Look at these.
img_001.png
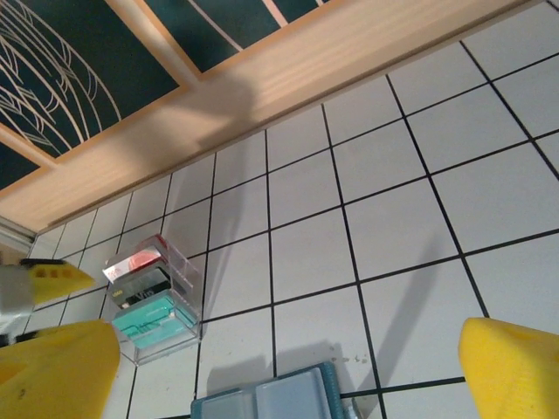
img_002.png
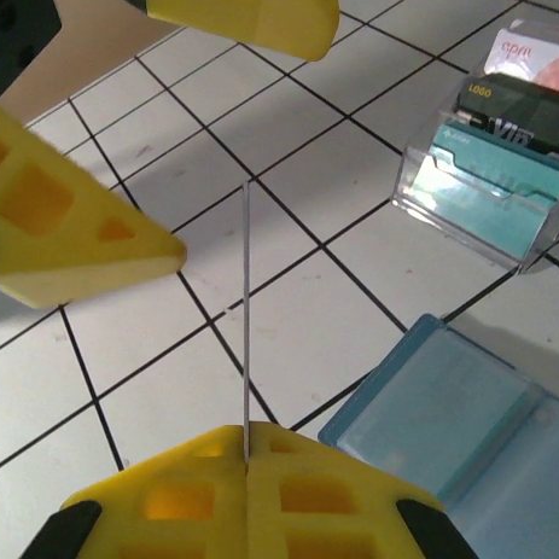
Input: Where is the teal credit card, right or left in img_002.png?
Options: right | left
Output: right
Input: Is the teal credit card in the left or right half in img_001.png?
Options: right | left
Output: left
